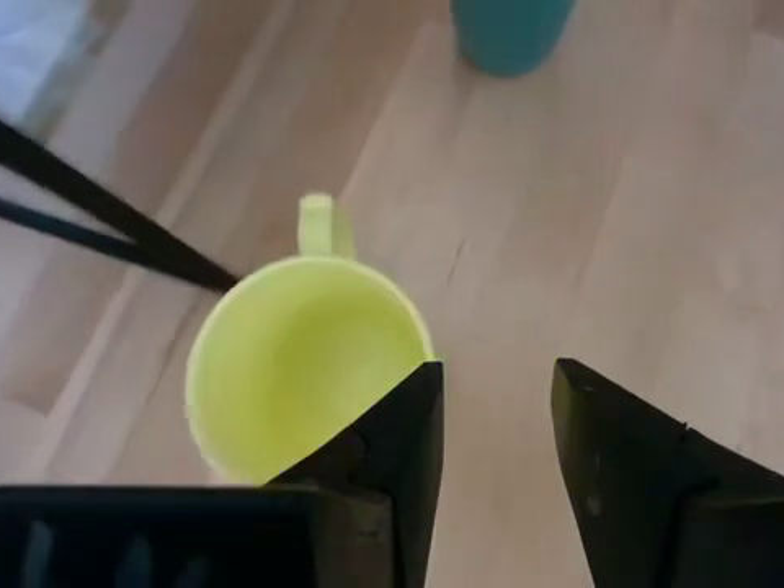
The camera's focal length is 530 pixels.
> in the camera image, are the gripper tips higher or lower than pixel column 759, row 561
Higher
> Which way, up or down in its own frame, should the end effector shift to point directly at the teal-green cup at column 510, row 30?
Up
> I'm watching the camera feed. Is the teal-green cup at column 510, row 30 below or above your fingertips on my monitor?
Above
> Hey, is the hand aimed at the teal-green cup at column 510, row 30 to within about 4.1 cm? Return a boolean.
False
